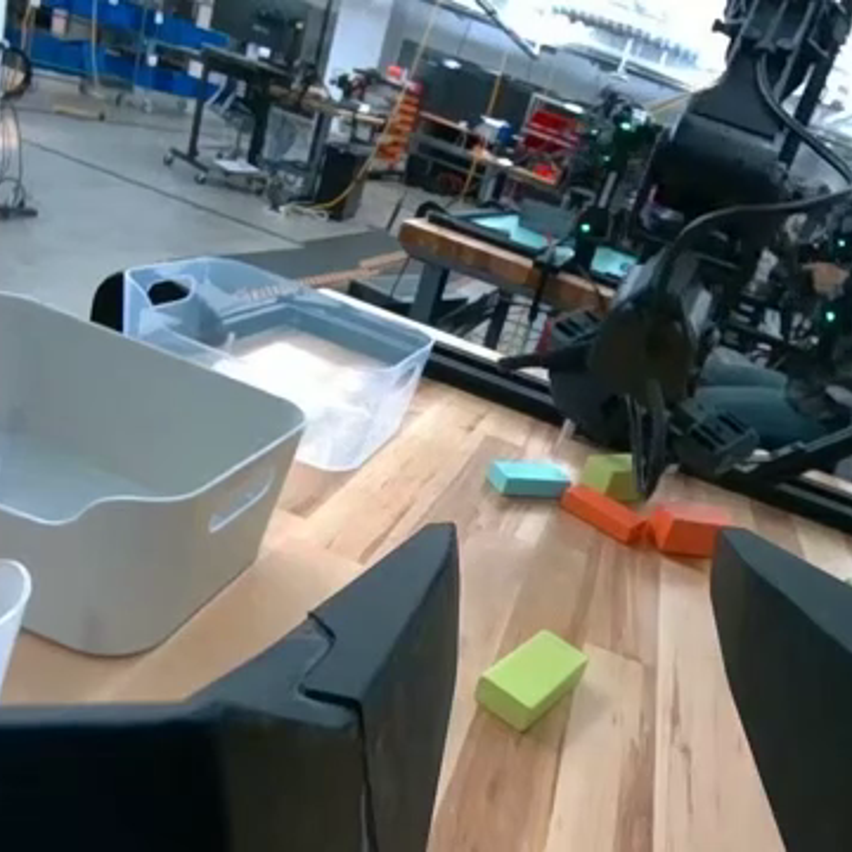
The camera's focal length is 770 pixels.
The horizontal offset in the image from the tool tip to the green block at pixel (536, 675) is 1.2 centimetres to the left.
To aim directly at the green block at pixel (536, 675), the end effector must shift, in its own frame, down.
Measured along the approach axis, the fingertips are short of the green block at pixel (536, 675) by 20.2 centimetres.
